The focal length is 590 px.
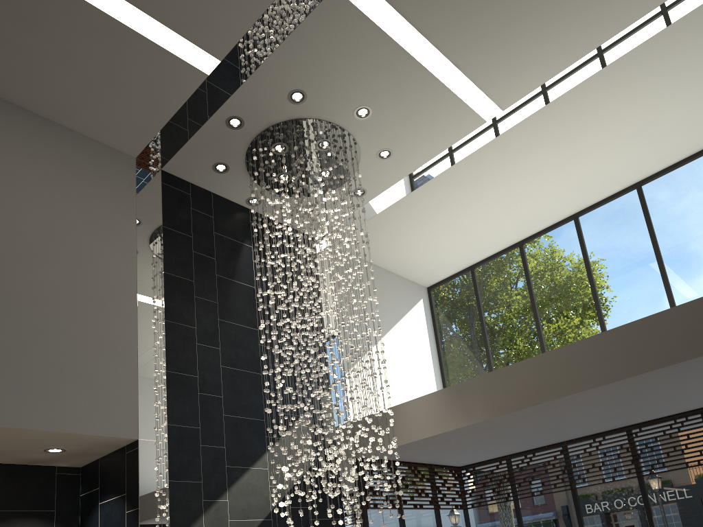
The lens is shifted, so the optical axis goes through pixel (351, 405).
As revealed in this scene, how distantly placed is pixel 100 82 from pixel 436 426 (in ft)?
15.7

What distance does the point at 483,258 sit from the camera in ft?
30.7

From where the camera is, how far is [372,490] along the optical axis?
7523mm

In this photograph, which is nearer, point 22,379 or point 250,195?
point 22,379

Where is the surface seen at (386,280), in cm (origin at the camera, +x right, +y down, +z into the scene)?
(54, -196, 927)

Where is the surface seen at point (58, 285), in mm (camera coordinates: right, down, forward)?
(-2661, -1096, 5381)

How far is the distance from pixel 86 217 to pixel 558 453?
6435 mm

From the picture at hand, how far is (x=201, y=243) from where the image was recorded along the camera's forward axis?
22.1 feet

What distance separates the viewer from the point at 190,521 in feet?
18.7

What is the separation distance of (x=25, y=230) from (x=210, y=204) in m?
2.27

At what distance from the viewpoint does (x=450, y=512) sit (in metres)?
8.82

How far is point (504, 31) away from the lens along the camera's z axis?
5380 mm

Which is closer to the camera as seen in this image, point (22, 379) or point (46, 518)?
point (22, 379)

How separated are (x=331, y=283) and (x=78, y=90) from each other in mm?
2951

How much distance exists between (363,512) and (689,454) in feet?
13.0

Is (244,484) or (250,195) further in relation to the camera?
(250,195)

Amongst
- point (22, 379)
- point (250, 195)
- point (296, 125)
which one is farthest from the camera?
point (250, 195)

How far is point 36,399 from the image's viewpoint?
497cm

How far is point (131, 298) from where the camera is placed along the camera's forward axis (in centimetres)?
589

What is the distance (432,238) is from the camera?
8625mm

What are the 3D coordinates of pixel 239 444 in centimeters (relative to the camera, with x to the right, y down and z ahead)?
(-120, 42, 636)

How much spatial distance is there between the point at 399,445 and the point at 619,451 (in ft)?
9.52

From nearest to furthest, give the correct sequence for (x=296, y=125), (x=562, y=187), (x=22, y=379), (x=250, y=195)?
(x=22, y=379) < (x=296, y=125) < (x=250, y=195) < (x=562, y=187)
